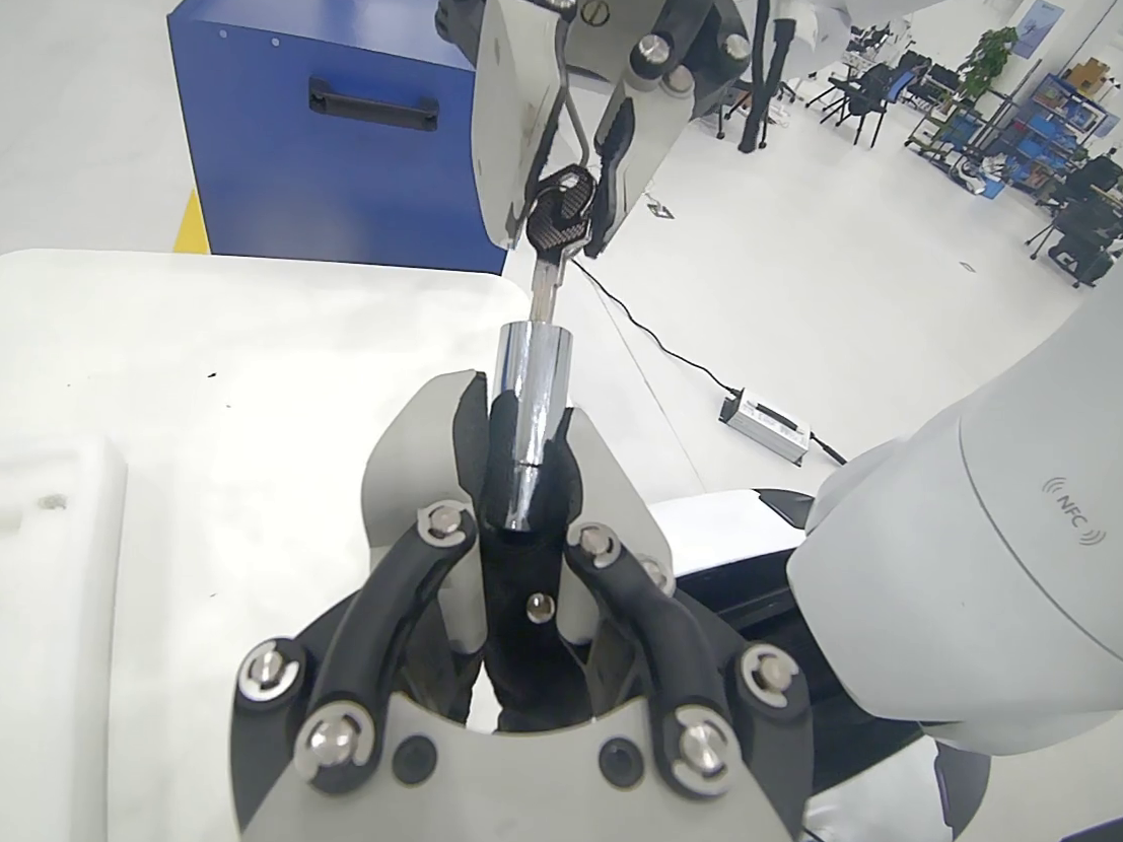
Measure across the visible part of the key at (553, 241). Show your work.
Physical size ≈ 1.4 cm
Endpoints: (527, 238), (582, 246)
Apparent size = sqrt((582 - 527)^2 + (246 - 238)^2) = 56 px
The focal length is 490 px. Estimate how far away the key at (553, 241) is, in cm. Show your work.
Distance = focal length * physical size / apparent size = 490 * 1.4 / 56 = 12.2 cm
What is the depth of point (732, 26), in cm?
12.6
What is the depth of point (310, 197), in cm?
59.3
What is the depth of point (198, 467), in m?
0.383
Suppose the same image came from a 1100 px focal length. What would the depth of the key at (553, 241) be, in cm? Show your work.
Distance = focal length * physical size / apparent size = 1100 * 1.4 / 56 = 27.5 cm
